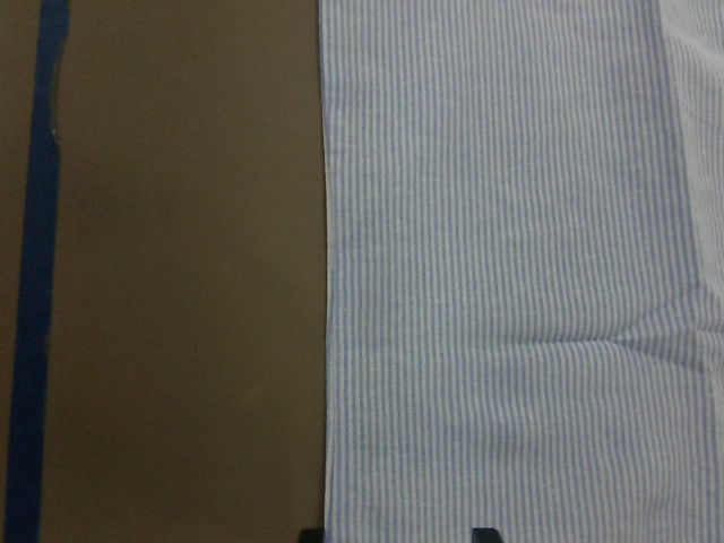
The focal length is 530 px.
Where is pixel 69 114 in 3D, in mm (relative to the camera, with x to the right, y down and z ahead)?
(-99, -54, 176)

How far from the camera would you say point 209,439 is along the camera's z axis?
0.165m

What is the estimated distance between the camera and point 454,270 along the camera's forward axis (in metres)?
0.183

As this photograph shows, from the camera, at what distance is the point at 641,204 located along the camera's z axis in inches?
7.75

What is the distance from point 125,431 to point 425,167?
13.1cm

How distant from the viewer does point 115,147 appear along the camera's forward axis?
0.177 meters

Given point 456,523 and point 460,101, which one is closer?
point 456,523

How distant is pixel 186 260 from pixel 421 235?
0.080 metres

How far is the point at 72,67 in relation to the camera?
0.179 meters

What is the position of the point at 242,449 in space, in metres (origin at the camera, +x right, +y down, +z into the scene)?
(-0.038, 0.055, 0.166)

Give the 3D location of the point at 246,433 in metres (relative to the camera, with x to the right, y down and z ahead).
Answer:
(-0.037, 0.050, 0.166)

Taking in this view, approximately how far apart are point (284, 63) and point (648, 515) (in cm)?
20.0

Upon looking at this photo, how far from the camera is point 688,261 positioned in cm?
19.3

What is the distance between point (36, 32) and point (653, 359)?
0.802ft

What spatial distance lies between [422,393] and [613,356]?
70 millimetres

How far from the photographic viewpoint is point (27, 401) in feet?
0.524

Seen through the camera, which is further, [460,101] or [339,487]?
[460,101]

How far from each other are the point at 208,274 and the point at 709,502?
0.618 ft

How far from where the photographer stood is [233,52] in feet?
0.617

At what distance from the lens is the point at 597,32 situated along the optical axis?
0.206 m
